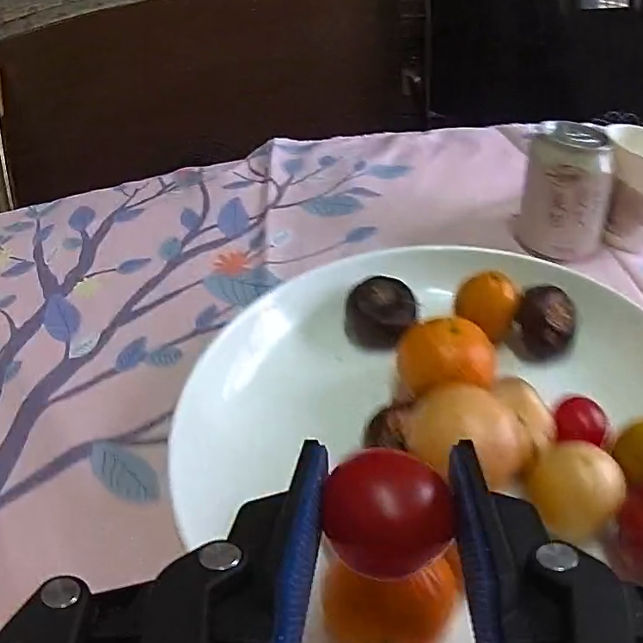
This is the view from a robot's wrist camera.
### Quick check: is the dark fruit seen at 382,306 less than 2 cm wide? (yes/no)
no

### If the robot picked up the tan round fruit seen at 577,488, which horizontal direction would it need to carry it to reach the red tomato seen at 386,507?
left

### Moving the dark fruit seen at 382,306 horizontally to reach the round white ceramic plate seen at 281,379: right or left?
left

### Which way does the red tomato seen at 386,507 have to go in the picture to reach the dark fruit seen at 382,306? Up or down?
up

